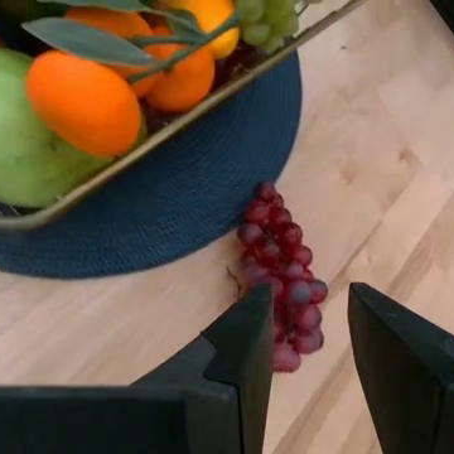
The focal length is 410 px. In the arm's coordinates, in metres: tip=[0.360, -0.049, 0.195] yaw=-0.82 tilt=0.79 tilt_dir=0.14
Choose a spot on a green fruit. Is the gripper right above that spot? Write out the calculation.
Green fruit: pixel (9, 155)
Spot straight below the gripper: (140, 328)
Gap right in the image: about -0.082 m
Gap up in the image: about 0.066 m
Image right, in the arm's axes = (cos(yaw), sin(yaw)) = (cos(-0.82), sin(-0.82)) = (0.682, -0.731)
Image up, in the arm's axes = (-sin(yaw), cos(yaw)) = (0.731, 0.682)
Move = gap right * image right + gap up * image up = -0.082 * (0.682, -0.731) + 0.066 * (0.731, 0.682) = (-0.008, 0.105) m
New position = tip + move = (0.360, -0.049) + (-0.008, 0.105) = (0.352, 0.056) m
Length of the move = sqrt((-0.008)^2 + 0.105^2) = 0.105 m
Lined up (within 0.02 m)? 0.105 >= 0.02, so no
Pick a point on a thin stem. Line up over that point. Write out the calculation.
Thin stem: pixel (233, 20)
Spot straight below the gripper: (140, 328)
Gap right in the image: about 0.009 m
Gap up in the image: about 0.160 m
Image right, in the arm's axes = (cos(yaw), sin(yaw)) = (cos(-0.82), sin(-0.82)) = (0.682, -0.731)
Image up, in the arm's axes = (-sin(yaw), cos(yaw)) = (0.731, 0.682)
Move = gap right * image right + gap up * image up = 0.009 * (0.682, -0.731) + 0.160 * (0.731, 0.682) = (0.123, 0.103) m
New position = tip + move = (0.360, -0.049) + (0.123, 0.103) = (0.483, 0.054) m
Length of the move = sqrt(0.123^2 + 0.103^2) = 0.160 m
Lined up before the move (within 0.02 m)? 0.160 >= 0.02, so no
